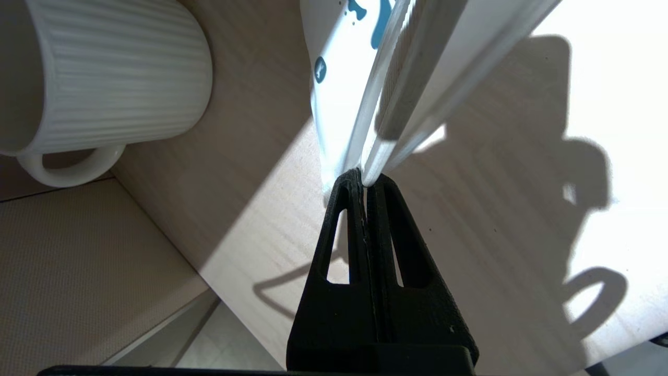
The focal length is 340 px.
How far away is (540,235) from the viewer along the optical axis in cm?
16.4

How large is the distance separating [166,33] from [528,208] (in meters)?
0.207

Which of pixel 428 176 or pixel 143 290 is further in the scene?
pixel 143 290

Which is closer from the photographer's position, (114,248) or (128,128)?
(128,128)

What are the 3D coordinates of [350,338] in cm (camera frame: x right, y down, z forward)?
(0.3, 3.1, 7.2)

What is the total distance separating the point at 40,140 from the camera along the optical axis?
0.150 meters

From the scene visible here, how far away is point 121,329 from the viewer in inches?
8.37

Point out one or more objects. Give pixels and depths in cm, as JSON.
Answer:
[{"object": "table", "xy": [522, 209], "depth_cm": 16.4}]

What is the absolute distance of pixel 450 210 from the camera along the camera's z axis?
0.176 m

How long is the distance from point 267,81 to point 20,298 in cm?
18.9

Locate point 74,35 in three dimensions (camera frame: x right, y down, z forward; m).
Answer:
(-0.109, -0.066, 0.140)

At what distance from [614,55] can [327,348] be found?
162 mm

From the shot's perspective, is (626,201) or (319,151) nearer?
(626,201)

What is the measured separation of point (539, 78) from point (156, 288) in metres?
0.267

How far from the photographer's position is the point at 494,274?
176mm

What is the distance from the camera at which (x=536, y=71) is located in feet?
0.489

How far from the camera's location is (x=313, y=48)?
17.7 centimetres

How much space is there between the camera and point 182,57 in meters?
0.189
